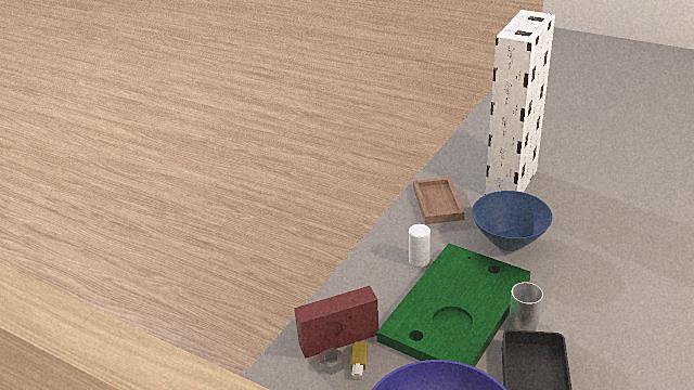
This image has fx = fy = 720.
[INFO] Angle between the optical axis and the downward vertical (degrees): 54 deg
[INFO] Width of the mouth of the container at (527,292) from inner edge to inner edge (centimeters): 3 centimetres
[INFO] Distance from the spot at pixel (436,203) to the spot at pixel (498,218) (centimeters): 10 centimetres
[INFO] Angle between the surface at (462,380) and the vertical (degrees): 25 deg
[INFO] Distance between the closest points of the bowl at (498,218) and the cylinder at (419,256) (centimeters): 6 centimetres
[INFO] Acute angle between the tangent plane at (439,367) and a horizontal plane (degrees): 75 deg
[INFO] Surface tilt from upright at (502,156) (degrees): 0 deg
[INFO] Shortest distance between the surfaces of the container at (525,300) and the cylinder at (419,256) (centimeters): 14 centimetres
